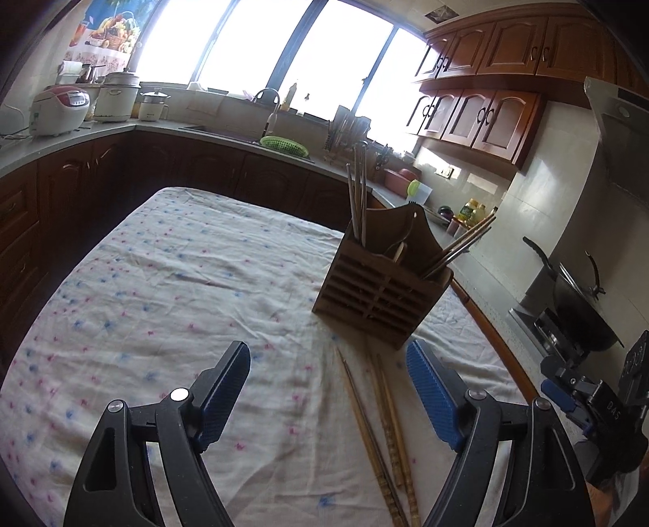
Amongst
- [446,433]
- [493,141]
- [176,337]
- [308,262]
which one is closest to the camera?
[446,433]

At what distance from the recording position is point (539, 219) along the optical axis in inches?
26.57

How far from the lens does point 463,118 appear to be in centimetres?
116.2

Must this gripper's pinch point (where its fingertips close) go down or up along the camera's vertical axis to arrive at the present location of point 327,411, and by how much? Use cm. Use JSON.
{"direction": "down", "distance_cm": 10.8}

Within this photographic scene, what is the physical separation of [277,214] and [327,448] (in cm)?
54.9

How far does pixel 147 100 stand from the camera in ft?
3.395

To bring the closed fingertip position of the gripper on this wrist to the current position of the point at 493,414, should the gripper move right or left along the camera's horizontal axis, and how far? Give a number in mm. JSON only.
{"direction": "right", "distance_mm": 54}

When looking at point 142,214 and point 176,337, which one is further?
point 142,214

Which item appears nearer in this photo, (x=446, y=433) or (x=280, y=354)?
(x=446, y=433)

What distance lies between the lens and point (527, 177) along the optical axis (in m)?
0.753

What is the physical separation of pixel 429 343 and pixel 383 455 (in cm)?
21.4

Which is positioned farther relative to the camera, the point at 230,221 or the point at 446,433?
the point at 230,221

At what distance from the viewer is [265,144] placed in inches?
52.91

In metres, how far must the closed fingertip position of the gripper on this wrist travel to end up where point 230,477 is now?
0.152

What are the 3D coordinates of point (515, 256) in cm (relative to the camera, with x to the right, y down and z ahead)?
(73.5, -8.1, 77.7)

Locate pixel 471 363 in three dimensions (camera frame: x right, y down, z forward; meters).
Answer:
(0.254, 0.152, 0.371)

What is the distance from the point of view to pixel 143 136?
993mm

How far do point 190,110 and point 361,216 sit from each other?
1.919 metres

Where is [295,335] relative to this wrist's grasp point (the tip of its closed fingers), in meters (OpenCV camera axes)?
(-0.039, 0.040, 0.189)

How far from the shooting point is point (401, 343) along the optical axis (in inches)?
14.60

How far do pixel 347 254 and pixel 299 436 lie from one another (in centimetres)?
22.2

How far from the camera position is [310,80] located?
1.494m

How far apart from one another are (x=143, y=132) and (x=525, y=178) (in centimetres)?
195.2

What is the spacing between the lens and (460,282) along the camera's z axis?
2.091 feet

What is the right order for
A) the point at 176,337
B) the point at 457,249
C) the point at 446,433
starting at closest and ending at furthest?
the point at 446,433, the point at 176,337, the point at 457,249

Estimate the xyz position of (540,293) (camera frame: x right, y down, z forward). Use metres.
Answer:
(0.777, 0.061, 0.670)

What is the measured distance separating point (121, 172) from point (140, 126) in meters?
0.311
